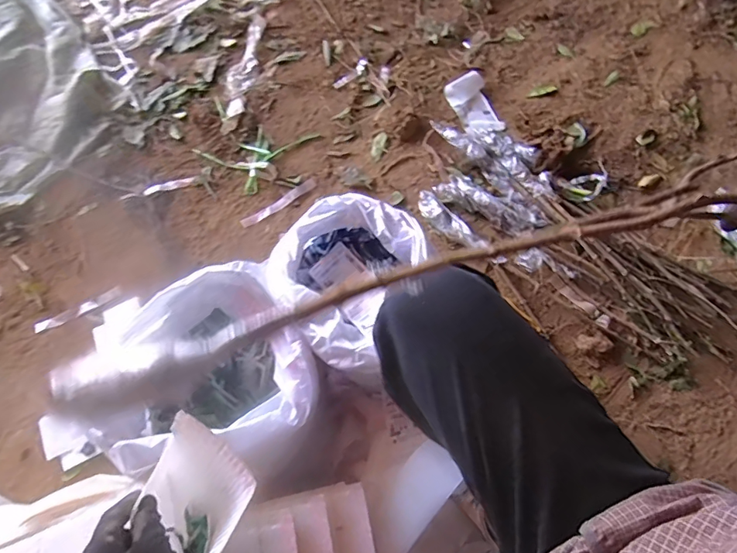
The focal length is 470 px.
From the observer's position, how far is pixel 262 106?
1.093 meters

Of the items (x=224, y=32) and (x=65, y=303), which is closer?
(x=65, y=303)

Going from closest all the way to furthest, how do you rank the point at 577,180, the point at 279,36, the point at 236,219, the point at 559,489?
the point at 559,489, the point at 577,180, the point at 236,219, the point at 279,36

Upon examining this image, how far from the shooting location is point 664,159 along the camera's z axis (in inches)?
35.66

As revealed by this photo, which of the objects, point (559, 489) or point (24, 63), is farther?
point (24, 63)

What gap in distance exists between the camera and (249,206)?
1015 millimetres

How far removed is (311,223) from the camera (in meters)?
0.744

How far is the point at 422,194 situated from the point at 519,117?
11.01 inches

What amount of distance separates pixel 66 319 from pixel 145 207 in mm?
272

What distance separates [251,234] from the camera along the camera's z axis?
998 millimetres

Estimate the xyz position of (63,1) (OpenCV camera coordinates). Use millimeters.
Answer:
(-746, -676, 1228)

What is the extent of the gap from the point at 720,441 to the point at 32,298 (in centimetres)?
131.9

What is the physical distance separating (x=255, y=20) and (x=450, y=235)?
0.718m

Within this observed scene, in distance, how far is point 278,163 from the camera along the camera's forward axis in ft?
3.431

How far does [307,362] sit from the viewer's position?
0.661 meters

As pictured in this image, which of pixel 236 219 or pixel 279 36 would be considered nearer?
pixel 236 219

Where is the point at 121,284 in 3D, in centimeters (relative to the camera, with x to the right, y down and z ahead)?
(-49.5, 1.6, 99.6)

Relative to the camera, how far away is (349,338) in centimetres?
68.0

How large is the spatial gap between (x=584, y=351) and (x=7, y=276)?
1.153 meters

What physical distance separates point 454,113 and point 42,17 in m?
1.016

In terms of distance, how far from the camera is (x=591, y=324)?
0.824 meters

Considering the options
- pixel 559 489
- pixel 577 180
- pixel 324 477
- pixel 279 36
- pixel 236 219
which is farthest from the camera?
pixel 279 36

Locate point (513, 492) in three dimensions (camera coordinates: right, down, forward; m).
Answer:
(0.146, 0.217, 0.460)
